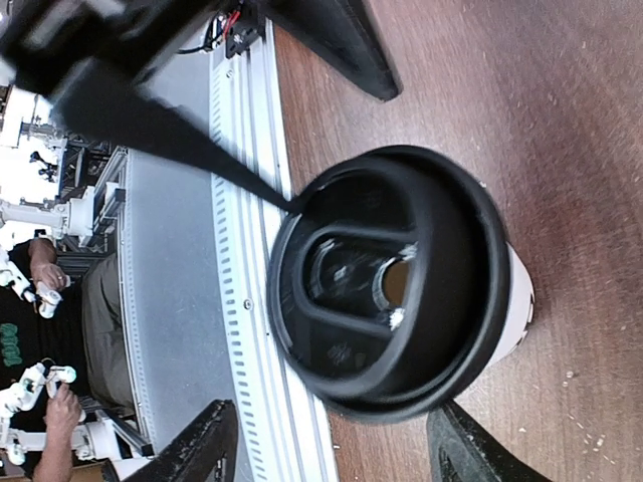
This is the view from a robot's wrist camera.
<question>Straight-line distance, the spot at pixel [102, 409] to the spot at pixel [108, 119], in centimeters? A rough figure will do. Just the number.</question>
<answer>104</answer>
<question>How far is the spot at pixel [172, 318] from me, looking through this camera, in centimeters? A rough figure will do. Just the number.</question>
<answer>45</answer>
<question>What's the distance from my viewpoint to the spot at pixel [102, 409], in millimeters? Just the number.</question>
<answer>749</answer>
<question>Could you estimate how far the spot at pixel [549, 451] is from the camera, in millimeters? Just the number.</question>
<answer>144</answer>
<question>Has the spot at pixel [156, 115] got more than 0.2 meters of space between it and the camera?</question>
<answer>Nope</answer>
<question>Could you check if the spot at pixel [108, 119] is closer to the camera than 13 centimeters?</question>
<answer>Yep</answer>
